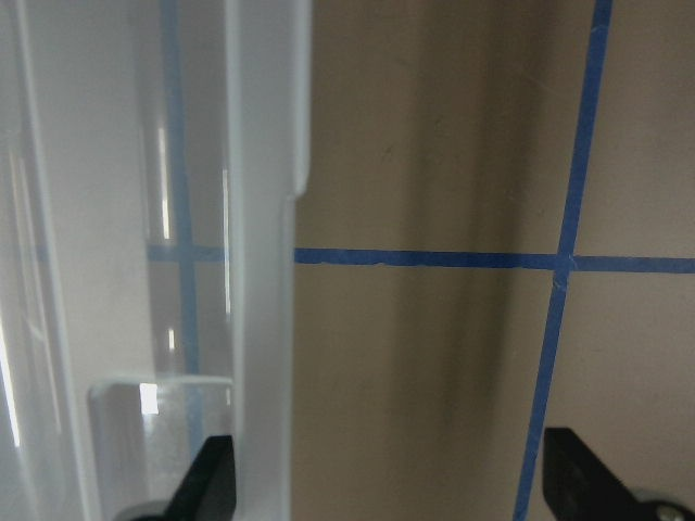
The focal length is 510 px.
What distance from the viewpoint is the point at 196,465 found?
0.126 m

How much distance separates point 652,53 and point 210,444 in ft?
0.998

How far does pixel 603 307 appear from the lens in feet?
1.077

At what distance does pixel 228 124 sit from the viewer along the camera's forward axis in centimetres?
29.1

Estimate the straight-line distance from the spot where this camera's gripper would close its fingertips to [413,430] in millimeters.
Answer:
206

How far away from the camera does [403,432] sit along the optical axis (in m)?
0.355

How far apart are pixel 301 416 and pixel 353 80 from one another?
222 mm

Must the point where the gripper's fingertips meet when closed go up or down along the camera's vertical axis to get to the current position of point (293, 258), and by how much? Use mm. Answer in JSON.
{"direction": "up", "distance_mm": 59}

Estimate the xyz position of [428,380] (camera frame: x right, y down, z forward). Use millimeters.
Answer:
(53, 81, 343)

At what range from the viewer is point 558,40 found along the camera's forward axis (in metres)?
0.281

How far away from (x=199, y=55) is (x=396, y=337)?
8.16 inches

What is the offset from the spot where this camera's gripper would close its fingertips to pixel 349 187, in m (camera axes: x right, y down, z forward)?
(-0.012, -0.102, 0.144)

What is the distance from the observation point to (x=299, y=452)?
0.358 meters

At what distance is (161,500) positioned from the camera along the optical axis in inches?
14.37

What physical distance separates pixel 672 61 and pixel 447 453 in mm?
285

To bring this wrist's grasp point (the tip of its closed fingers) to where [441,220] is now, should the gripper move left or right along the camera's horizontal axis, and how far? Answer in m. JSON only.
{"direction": "right", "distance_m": 0.045}

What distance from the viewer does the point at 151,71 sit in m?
0.282

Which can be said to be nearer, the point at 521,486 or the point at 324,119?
the point at 324,119

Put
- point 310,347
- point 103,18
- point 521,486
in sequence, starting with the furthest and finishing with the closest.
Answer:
point 521,486 → point 310,347 → point 103,18

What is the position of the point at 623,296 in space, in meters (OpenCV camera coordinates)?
(0.177, 0.024, 0.326)

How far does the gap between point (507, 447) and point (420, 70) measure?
0.861 ft

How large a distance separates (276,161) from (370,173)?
0.185ft

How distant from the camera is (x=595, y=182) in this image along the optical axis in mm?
304

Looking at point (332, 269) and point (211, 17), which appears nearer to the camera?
point (211, 17)

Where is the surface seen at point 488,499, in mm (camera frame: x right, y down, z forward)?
(102, 177, 373)

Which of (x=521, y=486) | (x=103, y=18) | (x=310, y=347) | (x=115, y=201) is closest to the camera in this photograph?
(x=103, y=18)

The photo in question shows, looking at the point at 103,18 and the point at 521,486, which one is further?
the point at 521,486
